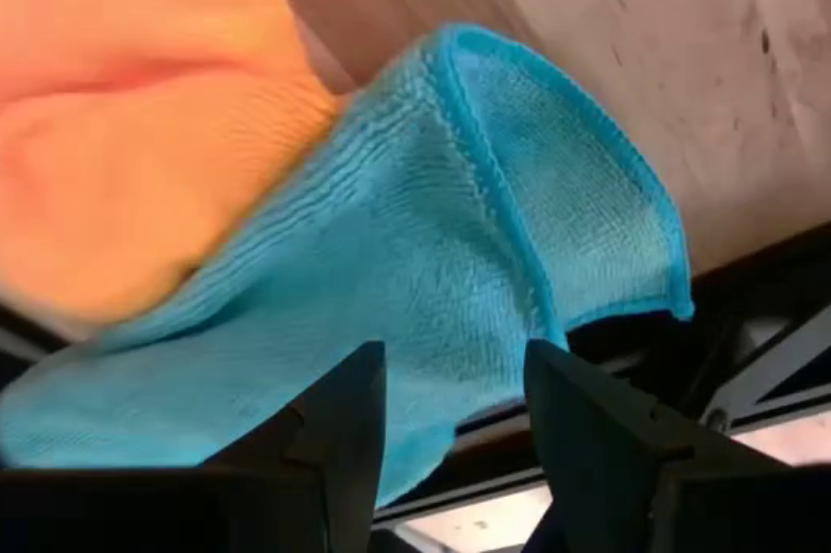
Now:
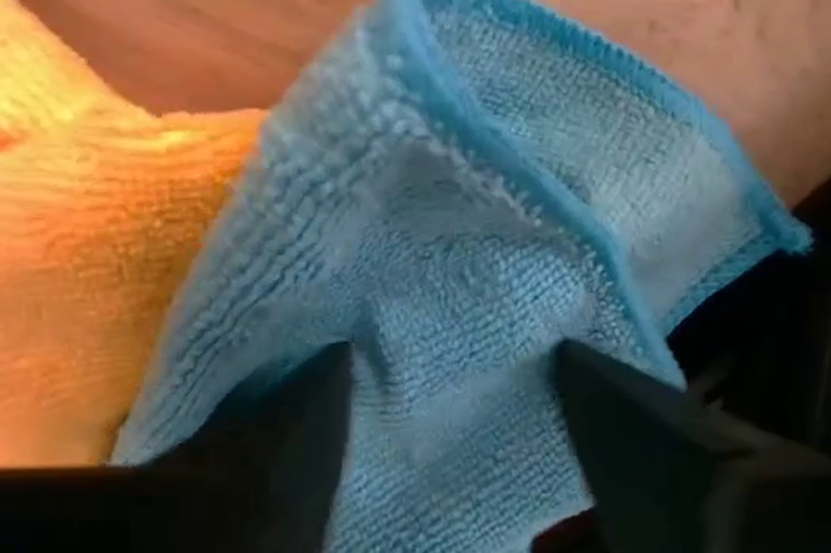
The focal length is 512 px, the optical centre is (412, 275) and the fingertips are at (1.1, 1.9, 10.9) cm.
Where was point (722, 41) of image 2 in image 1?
[717, 144]
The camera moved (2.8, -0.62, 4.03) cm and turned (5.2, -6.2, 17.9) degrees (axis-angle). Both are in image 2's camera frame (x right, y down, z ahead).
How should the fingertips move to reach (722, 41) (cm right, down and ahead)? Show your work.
Match in image 1: (717, 144)
Lens distortion: small
Corrected for the turn = (717, 144) rotated by (-5.2, 6.2, -17.9) degrees = (735, 86)
Shift in y = 86 − 41 = 45 px
Pixels from centre = 86 − 275 = -189 px
Depth = (focal length × move down − pixels from centre × move ahead) ÷ shift = (512 × (-0.62) − (-189) × 4.03) ÷ 45 = (-317.44 − (-761.67)) ÷ 45 = 444.23 ÷ 45 = 9.9 cm
Right of the camera = (x − centre x) × depth ÷ focal length = (722 − 412) × 9.9 ÷ 512 = 6.0 cm
Down from the camera = (y − centre y) × depth ÷ focal length = (41 − 275) × 9.9 ÷ 512 = -4.5 cm
Offset = (right, down, depth) − fingertips = (6.0, -4.5, 9.9) − (1.1, 1.9, 10.9) = (4.9, -6.4, -1.0) cm
If I closed now, would that point be between the fingertips? no
